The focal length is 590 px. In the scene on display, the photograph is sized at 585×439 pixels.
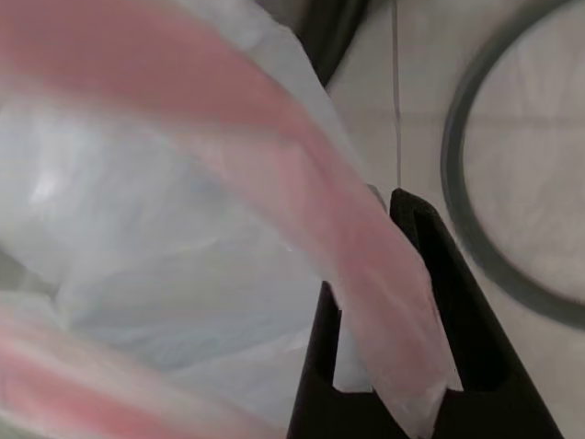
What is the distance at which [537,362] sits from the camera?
1.500 ft

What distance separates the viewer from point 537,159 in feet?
1.261

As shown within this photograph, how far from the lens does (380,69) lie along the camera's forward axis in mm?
400

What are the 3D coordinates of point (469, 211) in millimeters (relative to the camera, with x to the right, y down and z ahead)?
(129, -6, 419)

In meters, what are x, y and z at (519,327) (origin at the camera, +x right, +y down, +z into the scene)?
(0.179, 0.085, 0.449)

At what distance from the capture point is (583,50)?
34.3cm

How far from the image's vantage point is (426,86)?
392 mm

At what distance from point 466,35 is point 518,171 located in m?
0.099

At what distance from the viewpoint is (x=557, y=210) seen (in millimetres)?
394

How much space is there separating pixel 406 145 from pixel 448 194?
4.7 cm

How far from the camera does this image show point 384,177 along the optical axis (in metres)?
0.437

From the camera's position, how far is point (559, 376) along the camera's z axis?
0.455 meters

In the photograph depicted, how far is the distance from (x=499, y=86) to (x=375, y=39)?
0.088 meters

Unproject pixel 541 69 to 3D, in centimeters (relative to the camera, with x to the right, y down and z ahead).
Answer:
(15.6, -9.4, 35.8)

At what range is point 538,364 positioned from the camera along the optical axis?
458 mm
